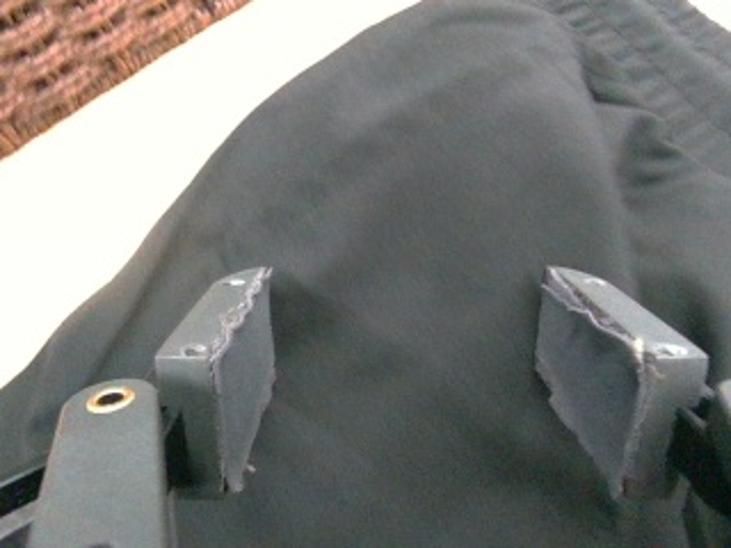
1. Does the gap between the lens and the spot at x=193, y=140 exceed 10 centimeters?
Yes.
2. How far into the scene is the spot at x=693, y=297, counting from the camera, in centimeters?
~14.4 centimeters.
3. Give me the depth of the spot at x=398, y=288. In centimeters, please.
~15.5 centimeters.
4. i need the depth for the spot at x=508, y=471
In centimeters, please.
~12.2 centimeters.
